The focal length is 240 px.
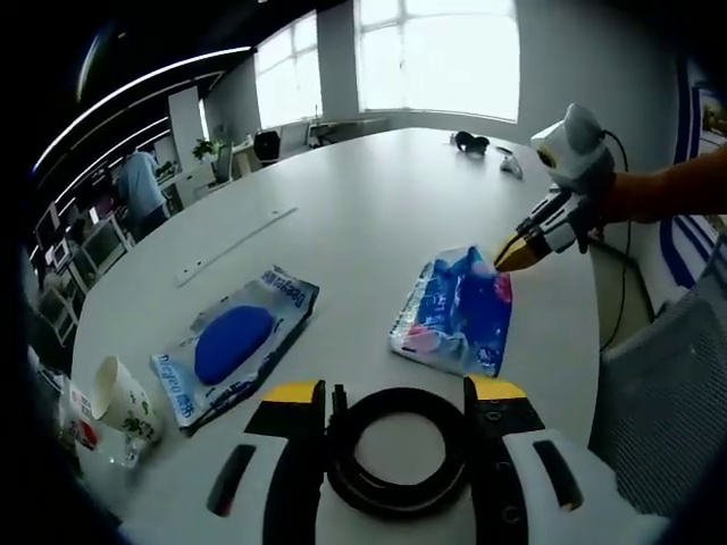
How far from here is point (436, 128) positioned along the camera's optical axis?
196.7cm

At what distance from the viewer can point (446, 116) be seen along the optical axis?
1835 mm

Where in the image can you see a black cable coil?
[398,449]

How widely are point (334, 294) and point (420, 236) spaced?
164 millimetres

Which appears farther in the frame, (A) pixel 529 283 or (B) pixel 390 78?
(B) pixel 390 78

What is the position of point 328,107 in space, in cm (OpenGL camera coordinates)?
(-71.8, 216.7, -239.9)

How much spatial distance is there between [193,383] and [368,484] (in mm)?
199

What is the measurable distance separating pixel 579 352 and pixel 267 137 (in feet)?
8.464

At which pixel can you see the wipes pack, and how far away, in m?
(234, 342), 0.210 m

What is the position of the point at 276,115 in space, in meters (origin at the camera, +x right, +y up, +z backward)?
(-1.790, 2.689, -2.959)

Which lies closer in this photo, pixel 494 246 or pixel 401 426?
pixel 401 426

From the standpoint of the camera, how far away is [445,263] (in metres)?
0.273

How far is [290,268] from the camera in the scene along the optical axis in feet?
1.044

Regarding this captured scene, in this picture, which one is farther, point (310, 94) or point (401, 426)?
point (310, 94)

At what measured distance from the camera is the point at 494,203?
1.485 ft

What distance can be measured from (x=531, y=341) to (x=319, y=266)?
0.274 m

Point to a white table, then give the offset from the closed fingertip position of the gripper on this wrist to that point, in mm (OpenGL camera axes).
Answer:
(376,204), offset (-16, 197, -333)

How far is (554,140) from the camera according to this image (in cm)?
15.7

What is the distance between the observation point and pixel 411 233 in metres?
0.368

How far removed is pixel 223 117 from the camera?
3.571 meters
